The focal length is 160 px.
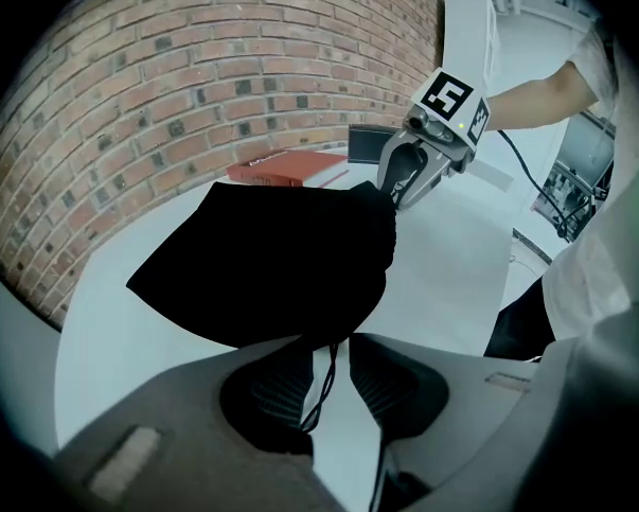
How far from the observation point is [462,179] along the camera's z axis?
1.141 feet

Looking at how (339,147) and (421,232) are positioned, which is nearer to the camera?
(421,232)

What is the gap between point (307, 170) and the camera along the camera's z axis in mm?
274

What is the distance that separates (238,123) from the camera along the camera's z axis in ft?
1.127

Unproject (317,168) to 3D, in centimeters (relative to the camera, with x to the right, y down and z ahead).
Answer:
(-0.5, -16.5, 27.9)

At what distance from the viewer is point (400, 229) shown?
7.95 inches

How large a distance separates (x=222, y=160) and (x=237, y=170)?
0.133 meters

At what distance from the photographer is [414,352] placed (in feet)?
0.204

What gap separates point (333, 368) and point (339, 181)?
32.1 centimetres

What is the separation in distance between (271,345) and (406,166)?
29.5cm

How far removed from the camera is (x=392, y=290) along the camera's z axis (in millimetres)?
141

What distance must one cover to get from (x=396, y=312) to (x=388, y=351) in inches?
2.68

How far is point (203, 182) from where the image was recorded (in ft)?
1.263

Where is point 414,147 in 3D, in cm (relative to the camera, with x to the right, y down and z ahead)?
(14.1, -16.4, 19.1)

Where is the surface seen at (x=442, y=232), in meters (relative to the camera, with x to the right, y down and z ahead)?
(0.179, -0.035, 0.197)

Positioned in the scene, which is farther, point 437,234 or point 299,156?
point 299,156

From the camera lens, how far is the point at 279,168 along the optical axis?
29.2 cm

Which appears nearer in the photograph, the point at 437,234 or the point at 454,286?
the point at 454,286

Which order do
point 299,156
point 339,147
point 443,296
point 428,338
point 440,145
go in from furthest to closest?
point 339,147, point 299,156, point 440,145, point 443,296, point 428,338

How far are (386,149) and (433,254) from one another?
0.592 feet

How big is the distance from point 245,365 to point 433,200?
35.6 cm

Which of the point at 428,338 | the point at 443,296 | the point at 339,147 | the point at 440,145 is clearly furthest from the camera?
the point at 339,147

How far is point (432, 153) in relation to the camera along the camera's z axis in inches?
6.58
